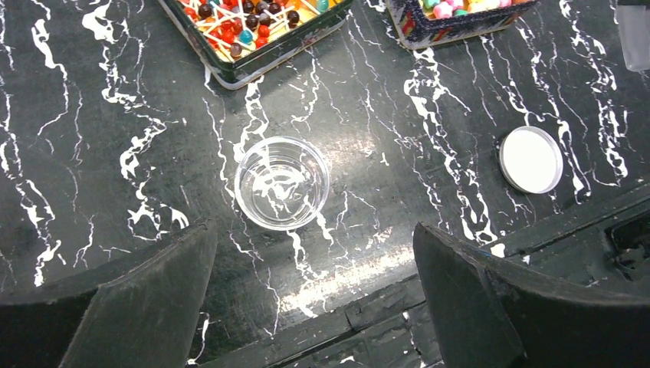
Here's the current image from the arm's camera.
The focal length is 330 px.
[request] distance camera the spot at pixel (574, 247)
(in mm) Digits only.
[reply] 415
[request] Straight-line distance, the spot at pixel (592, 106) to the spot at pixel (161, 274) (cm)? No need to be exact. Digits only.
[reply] 57
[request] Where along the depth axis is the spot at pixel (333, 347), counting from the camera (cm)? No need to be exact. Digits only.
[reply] 34
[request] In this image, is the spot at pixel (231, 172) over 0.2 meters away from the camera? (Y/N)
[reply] Y
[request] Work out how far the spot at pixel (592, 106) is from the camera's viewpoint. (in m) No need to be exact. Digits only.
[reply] 0.45
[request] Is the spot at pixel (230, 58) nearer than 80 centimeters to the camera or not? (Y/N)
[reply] Y
